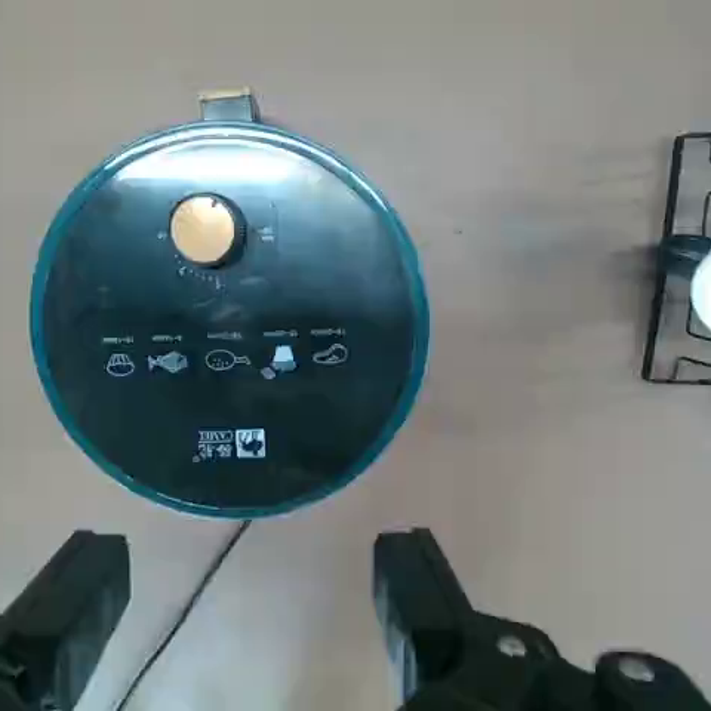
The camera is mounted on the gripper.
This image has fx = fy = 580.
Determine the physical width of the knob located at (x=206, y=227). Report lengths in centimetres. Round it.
It's about 4 centimetres across.
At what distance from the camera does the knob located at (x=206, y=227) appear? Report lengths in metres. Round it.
It's about 0.27 metres away.
